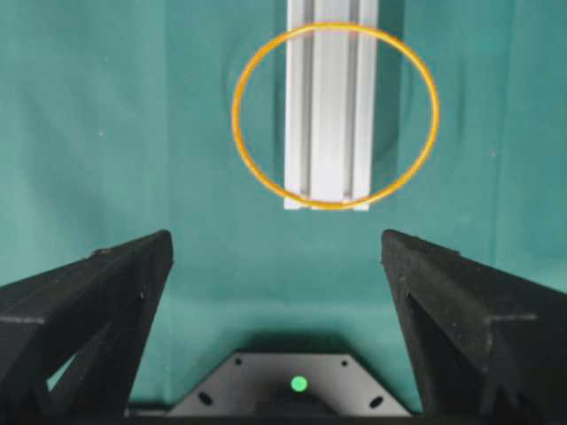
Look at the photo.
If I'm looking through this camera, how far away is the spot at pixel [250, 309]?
466 millimetres.
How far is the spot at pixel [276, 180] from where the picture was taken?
437 millimetres.
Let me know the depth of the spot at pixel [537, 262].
451 millimetres.
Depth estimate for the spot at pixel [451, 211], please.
442 millimetres.
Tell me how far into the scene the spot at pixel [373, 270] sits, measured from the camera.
456 millimetres.
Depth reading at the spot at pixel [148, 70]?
412 millimetres.
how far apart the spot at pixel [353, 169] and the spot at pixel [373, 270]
86 millimetres.
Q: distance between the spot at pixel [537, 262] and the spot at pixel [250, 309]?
230 millimetres.
